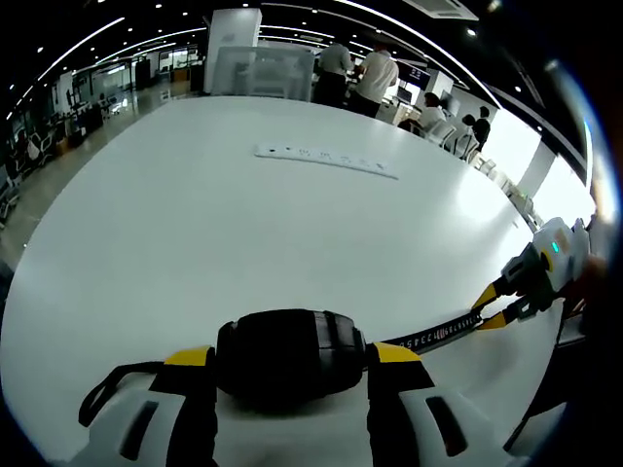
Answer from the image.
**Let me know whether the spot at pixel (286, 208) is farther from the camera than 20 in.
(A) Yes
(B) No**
B

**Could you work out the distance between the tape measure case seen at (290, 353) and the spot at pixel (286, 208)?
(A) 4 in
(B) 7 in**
B

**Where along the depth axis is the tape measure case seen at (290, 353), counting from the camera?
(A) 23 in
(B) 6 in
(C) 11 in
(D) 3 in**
D

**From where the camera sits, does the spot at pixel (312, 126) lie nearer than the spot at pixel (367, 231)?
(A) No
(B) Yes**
A

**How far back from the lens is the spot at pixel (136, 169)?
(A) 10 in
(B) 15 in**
A

